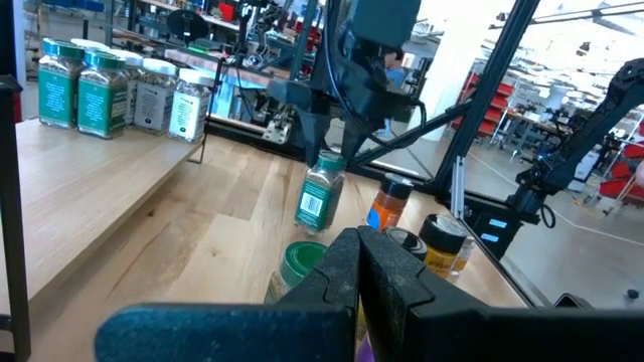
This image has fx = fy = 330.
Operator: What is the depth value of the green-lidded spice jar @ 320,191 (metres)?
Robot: 0.417 m.
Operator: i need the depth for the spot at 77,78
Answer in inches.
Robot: 16.2 in.
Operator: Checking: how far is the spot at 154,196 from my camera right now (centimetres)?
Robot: 43.3 cm.
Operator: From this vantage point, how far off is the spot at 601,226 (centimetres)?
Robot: 401.2 cm.
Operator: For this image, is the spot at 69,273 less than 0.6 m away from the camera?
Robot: Yes.
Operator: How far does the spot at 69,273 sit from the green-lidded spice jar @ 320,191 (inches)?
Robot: 10.3 in.
